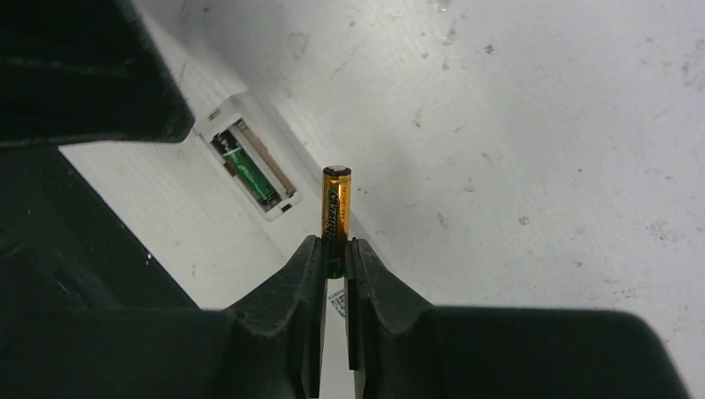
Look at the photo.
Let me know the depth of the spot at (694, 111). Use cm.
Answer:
20 cm
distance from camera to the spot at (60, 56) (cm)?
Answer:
9 cm
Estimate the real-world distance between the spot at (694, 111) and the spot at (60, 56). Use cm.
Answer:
27 cm
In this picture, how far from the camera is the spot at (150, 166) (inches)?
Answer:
8 in
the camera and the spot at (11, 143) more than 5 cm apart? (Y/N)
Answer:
Y
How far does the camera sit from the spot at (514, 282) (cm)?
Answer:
23 cm
